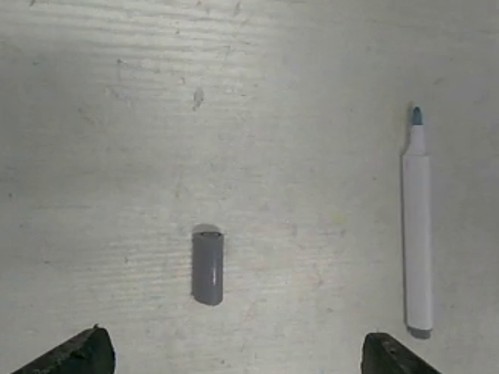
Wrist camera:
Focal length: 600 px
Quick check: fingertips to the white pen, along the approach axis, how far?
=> 10.8cm
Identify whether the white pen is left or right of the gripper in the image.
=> Right
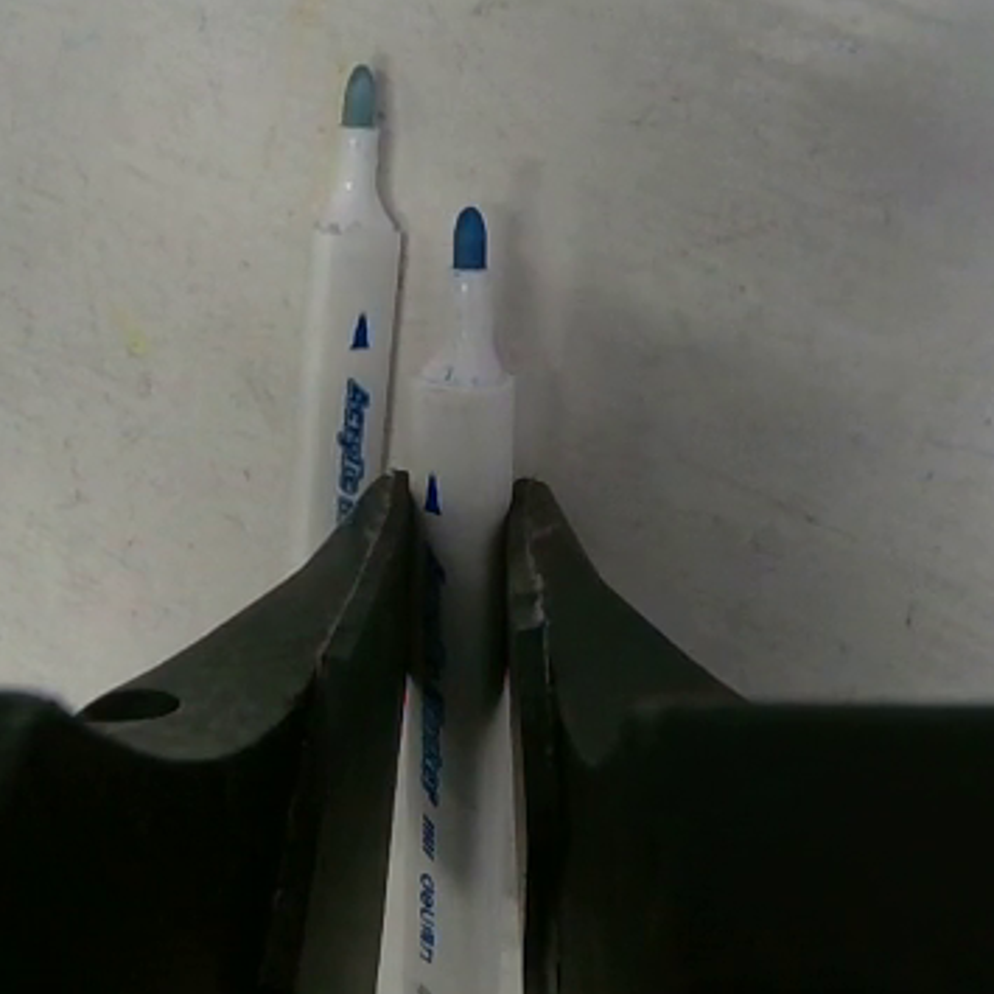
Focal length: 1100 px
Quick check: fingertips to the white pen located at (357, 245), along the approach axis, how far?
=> 2.2cm
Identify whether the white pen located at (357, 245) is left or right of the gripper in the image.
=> Left
